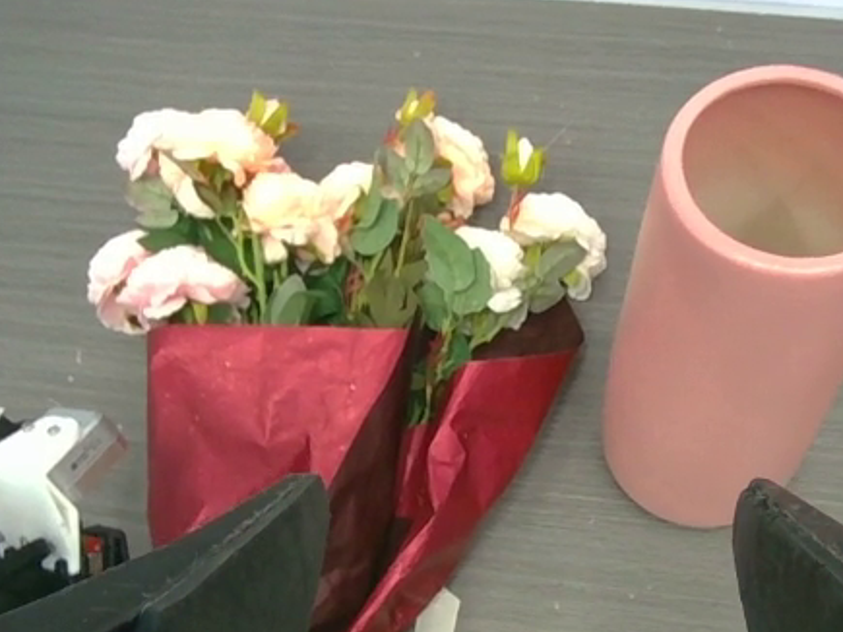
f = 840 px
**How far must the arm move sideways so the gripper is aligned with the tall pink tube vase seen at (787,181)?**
right 10.3 cm

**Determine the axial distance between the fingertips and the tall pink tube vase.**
20.0 cm

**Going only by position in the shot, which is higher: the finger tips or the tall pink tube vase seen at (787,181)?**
the tall pink tube vase seen at (787,181)

